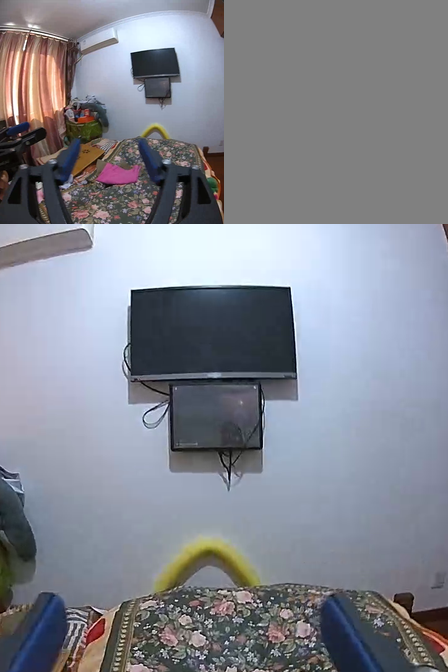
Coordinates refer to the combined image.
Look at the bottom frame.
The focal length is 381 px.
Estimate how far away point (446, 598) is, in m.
1.805
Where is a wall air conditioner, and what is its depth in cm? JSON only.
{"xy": [19, 238], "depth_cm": 143.5}
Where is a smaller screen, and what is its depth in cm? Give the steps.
Position in the image: (217, 416)
Edges: (168, 420), (263, 418)
Size in pixels = √((263 − 168)² + (420 − 418)²) = 95 px
Real size ≈ 41.2 cm
Depth = focal length × real size ÷ size in pixels = 381 × 41.2 ÷ 95 = 165.2 cm
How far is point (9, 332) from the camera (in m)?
1.652
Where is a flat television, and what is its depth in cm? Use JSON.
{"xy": [212, 332], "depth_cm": 156.9}
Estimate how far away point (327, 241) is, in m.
1.539
